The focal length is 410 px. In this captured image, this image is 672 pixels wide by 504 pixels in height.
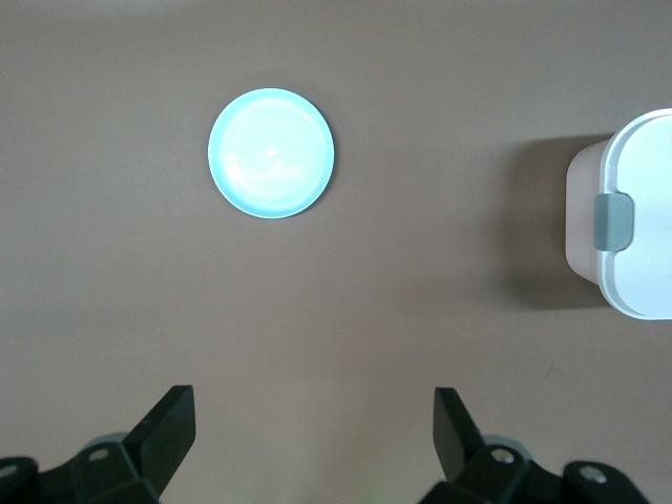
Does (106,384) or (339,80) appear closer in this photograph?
(339,80)

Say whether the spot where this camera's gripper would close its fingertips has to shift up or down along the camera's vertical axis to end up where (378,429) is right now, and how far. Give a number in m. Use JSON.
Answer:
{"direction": "down", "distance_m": 0.225}

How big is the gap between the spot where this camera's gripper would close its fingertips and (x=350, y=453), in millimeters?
581

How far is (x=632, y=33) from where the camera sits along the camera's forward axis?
563 mm

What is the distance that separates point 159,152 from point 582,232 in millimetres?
616

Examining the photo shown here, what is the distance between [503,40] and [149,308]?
671mm

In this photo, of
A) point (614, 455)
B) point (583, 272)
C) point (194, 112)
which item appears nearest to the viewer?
point (583, 272)

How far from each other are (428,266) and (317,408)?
0.296 metres

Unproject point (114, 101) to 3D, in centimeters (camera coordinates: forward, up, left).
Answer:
(60.8, 23.4, 33.8)

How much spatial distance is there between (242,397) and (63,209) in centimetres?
41.3

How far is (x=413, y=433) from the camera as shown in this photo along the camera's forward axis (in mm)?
669

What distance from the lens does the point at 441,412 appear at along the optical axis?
0.452ft

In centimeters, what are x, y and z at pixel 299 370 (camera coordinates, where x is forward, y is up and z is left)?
(66.0, -18.4, 6.4)

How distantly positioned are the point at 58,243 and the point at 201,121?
0.305 meters

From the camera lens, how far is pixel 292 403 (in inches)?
26.37

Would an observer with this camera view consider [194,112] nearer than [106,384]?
Yes

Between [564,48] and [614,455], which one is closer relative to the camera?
[564,48]

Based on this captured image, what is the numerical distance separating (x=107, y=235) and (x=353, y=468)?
1.819 feet

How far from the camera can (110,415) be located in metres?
0.687

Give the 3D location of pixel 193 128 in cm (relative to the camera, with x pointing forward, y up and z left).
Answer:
(60.9, 19.2, 21.9)

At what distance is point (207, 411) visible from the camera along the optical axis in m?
0.679

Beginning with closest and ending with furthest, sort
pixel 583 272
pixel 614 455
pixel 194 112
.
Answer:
pixel 583 272
pixel 194 112
pixel 614 455

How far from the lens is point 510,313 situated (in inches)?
24.85

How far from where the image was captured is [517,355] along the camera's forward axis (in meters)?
0.641

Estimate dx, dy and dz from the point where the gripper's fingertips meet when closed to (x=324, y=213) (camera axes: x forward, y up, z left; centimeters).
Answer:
(45.6, 12.7, 1.2)

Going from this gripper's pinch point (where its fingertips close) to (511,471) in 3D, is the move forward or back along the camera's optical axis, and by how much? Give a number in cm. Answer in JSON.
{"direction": "back", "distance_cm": 6.6}

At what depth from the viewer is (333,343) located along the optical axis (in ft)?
2.137
